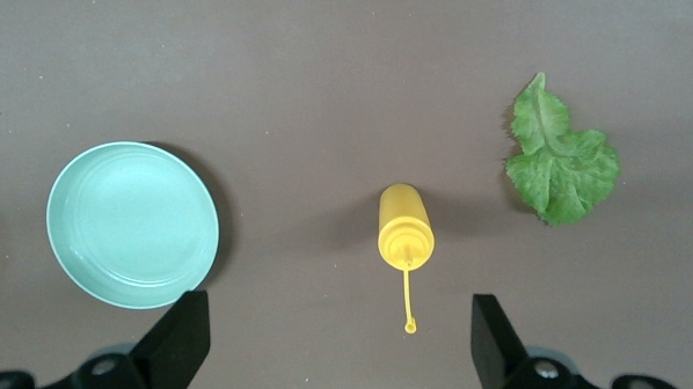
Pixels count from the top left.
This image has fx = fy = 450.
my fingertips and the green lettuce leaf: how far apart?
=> 40.7 centimetres
